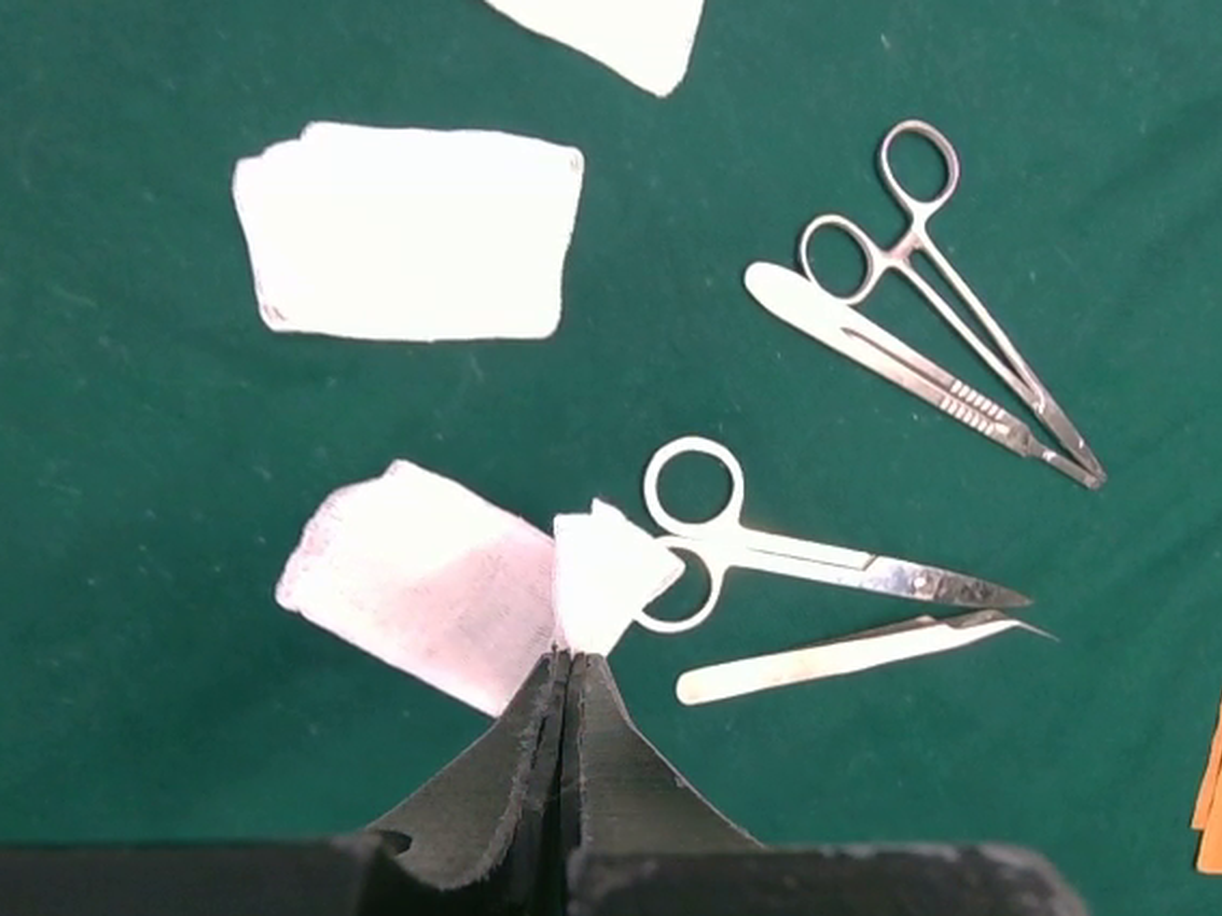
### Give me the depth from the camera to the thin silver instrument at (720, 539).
23.2 cm

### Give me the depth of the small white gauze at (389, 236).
19.8 cm

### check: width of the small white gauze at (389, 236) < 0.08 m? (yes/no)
yes

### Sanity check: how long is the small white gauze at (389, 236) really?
7.6 cm

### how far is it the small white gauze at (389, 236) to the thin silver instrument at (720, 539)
11.5 cm

